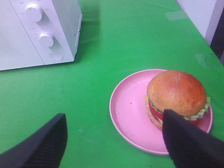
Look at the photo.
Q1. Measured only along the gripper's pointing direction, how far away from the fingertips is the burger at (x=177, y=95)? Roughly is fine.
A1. Around 0.17 metres.

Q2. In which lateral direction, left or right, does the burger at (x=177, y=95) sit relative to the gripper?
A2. Right.

